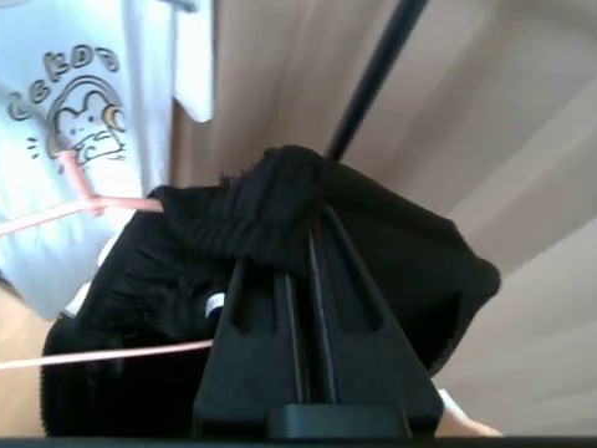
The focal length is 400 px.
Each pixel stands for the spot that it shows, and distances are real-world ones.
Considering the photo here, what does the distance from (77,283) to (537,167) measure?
0.877 metres

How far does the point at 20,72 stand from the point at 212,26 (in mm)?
255

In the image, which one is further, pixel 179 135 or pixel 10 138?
pixel 179 135

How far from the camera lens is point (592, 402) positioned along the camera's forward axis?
105.1 cm

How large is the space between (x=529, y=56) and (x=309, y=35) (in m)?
0.281

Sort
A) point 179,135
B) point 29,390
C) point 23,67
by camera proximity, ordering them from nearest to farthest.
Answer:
point 23,67 < point 179,135 < point 29,390

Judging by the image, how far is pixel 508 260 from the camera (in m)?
0.766

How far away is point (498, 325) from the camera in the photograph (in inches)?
37.01

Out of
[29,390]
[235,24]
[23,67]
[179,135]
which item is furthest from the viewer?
[29,390]

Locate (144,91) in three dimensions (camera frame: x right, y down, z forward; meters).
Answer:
(-0.220, -0.190, 0.556)

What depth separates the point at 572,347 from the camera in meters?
0.912

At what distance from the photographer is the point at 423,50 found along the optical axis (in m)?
0.525

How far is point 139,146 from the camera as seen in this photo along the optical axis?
615 mm

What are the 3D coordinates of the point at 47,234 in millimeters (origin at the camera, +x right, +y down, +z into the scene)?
(-427, 18, 646)

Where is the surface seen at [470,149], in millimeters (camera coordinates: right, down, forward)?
(251, -109, 615)

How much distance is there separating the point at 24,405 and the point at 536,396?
53.62 inches

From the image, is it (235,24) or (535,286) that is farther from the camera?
(535,286)

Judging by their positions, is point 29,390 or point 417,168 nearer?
point 417,168

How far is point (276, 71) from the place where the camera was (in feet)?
2.143

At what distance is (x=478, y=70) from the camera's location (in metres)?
0.526

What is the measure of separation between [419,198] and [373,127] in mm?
161

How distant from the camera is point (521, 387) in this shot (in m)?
1.124

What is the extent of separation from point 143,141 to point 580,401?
1199 mm
